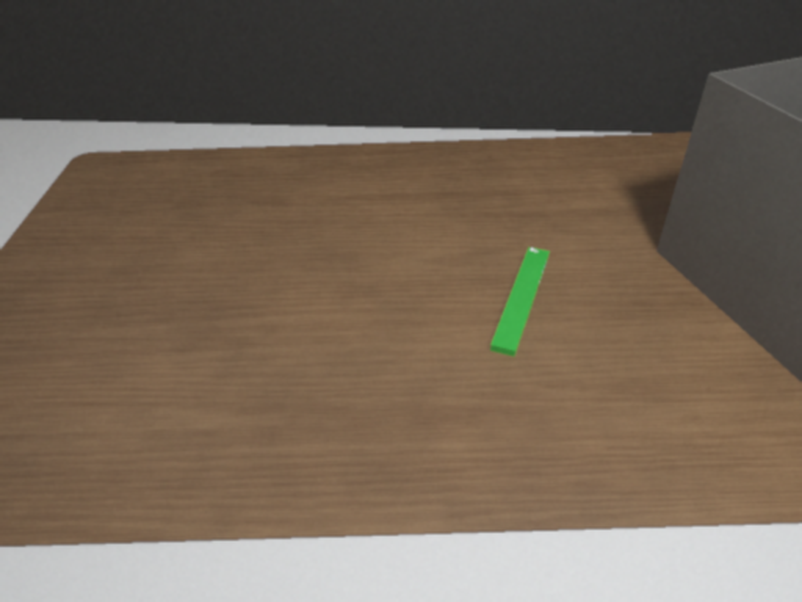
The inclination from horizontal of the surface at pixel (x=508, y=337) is 1 deg.
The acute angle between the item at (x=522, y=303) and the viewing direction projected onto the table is 22 deg.
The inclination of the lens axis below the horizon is 41 deg.
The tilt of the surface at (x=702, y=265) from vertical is 0 deg.
